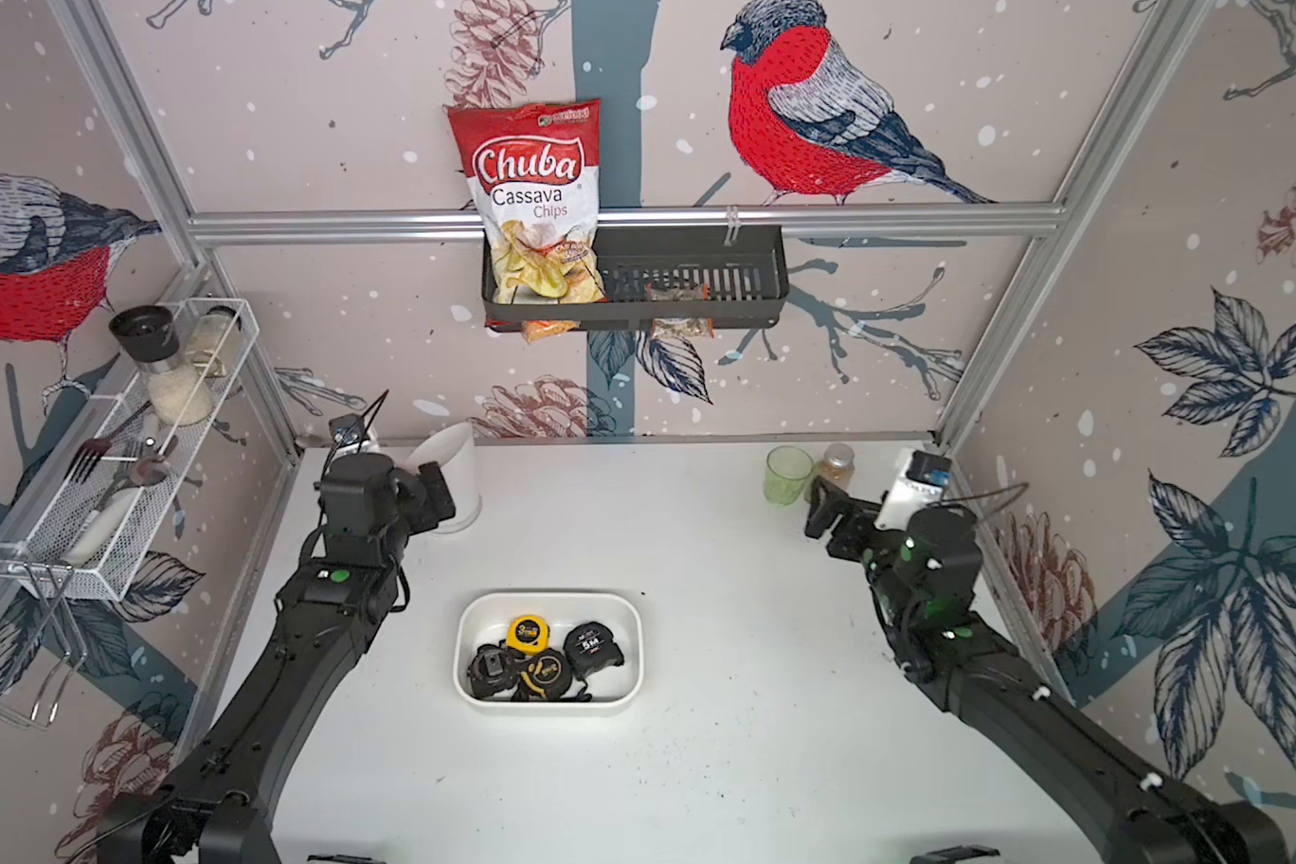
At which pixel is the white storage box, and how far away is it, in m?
(482, 619), 0.955 m
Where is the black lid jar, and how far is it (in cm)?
(179, 392), 79.3 cm
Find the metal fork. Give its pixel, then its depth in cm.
(82, 464), 71.1 cm
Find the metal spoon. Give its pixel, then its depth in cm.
(150, 469), 72.1 cm
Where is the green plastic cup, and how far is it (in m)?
(788, 468), 1.140 m
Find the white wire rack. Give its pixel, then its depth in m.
(85, 524), 0.705 m
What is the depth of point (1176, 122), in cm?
84.1
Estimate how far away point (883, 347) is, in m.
1.18
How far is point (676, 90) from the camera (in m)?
0.86
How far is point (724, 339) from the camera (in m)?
1.16
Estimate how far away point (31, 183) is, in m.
0.72
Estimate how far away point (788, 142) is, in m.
0.91
